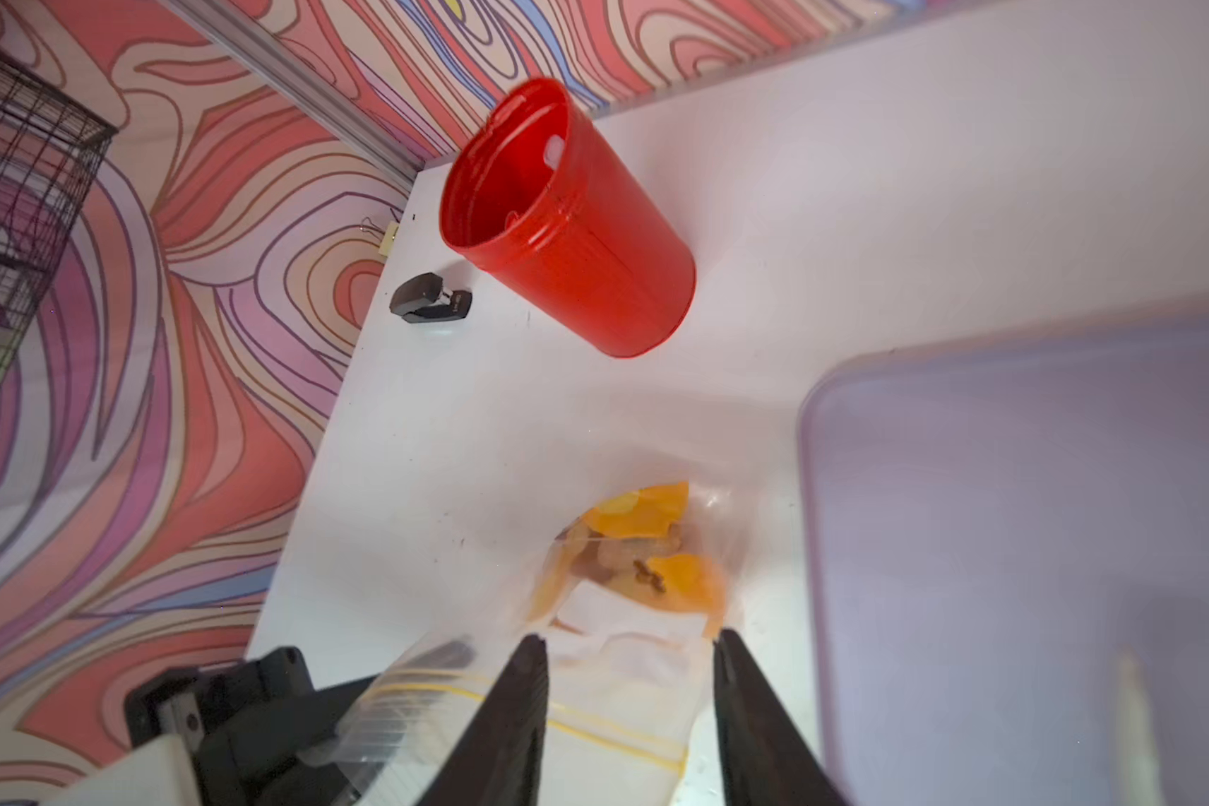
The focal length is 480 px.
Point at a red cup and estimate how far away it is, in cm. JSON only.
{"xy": [549, 216], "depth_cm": 25.2}
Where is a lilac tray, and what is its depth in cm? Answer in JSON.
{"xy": [1062, 501], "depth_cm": 22.1}
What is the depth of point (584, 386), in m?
0.394
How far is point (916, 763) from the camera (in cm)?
21.9
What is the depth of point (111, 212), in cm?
45.4
